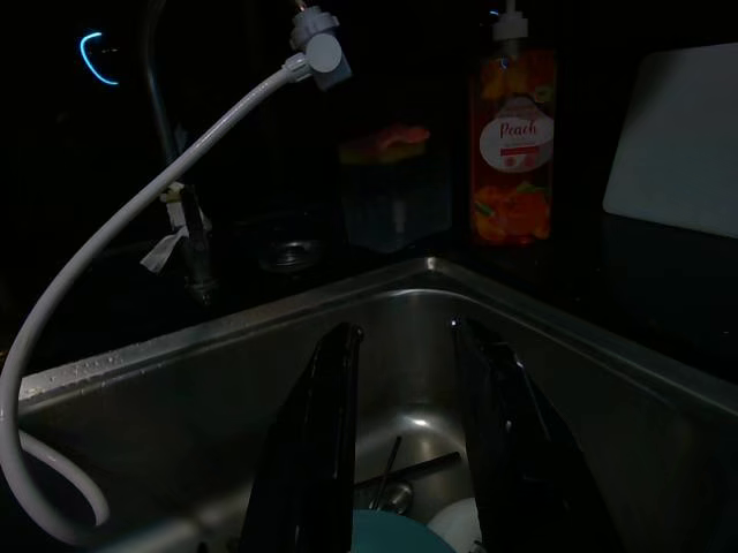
(1) Please tell me the depth of the spot at (584, 357) as seen from the camera. [centimeters]
Solution: 38.6
(2) Guess how far the spot at (473, 176) is from the lens. [centimeters]
Solution: 51.7
(3) Along the viewing direction, how far away is the sponge holder seen at (392, 189)? [centimeters]
Solution: 53.2
(4) What's the camera depth reading for the spot at (608, 422)? [centimeters]
Solution: 37.1
(5) Could you work out the distance between the sponge holder seen at (392, 189) and the spot at (473, 176)? [centimeters]
Solution: 9.1
